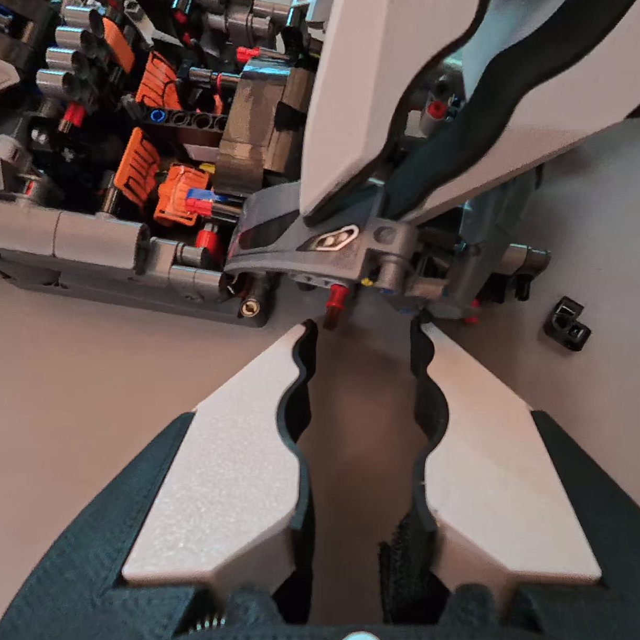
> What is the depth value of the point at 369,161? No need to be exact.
It's roughly 9 cm from the lens.
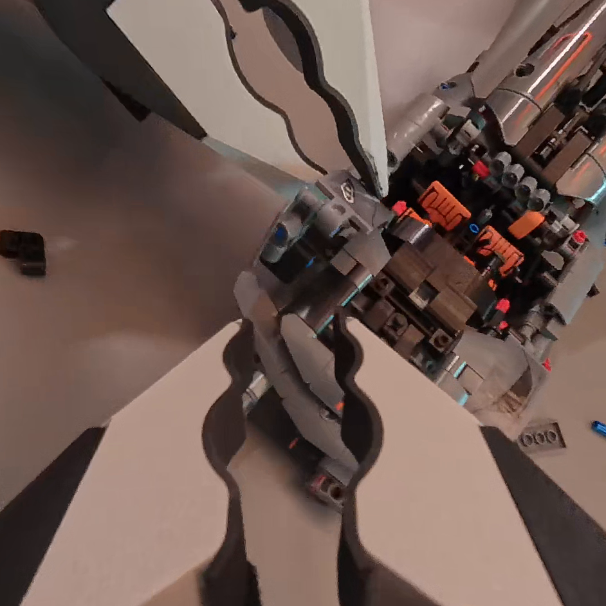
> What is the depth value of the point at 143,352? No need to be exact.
It's roughly 20 cm from the lens.
